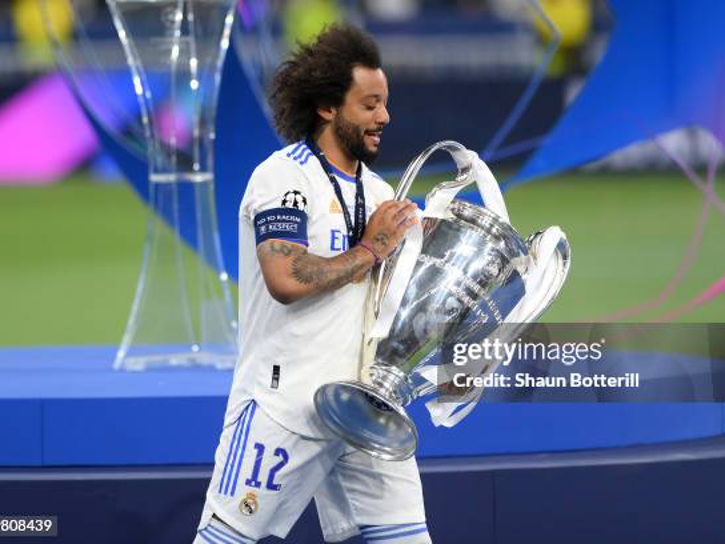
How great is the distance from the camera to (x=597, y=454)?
12961 millimetres

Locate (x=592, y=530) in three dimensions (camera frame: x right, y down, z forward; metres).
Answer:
(0.81, 0.91, 12.65)

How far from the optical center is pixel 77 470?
41.1 ft

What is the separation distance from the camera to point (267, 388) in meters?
9.28

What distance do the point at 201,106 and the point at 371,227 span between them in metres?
6.33

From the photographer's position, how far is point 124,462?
12.6 meters

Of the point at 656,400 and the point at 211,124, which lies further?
the point at 211,124

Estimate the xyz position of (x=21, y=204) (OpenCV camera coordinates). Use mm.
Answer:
(-3967, -784, 41845)

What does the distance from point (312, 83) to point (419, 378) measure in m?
0.86

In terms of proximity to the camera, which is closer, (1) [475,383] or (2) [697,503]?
(1) [475,383]

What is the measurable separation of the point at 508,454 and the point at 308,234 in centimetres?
391

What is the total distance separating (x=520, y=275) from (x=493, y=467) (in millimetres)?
3250

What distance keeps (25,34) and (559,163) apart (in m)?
31.1

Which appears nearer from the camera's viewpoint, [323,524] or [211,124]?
[323,524]

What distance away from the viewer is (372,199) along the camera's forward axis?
31.1 feet

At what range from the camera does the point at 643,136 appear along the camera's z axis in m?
15.5

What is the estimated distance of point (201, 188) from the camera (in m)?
15.4

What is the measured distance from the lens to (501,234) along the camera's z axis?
9219 mm

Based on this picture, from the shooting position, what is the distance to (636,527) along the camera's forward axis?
1269 centimetres

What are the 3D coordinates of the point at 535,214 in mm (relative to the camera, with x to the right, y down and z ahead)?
(1718, -577, 35749)

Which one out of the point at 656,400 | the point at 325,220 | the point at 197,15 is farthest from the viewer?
the point at 197,15

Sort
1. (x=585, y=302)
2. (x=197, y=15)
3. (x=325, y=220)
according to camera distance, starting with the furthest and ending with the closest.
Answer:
(x=585, y=302) → (x=197, y=15) → (x=325, y=220)

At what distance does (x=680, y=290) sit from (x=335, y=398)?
55.5 ft
